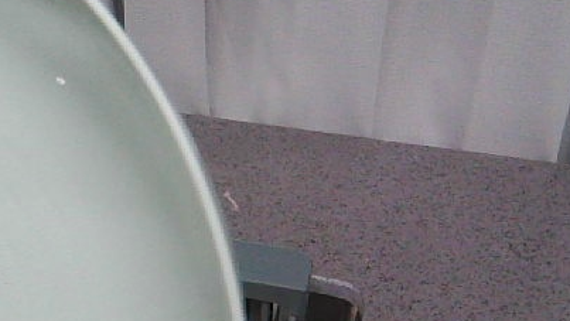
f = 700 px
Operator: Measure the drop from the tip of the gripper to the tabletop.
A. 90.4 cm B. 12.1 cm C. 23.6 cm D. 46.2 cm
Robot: C
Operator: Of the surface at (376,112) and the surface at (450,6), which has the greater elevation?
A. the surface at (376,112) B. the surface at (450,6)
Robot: B
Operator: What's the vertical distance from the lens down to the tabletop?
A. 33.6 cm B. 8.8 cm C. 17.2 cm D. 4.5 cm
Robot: A
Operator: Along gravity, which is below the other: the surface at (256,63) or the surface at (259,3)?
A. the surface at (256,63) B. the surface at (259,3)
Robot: A
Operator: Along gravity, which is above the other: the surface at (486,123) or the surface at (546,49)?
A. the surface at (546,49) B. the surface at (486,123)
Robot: A
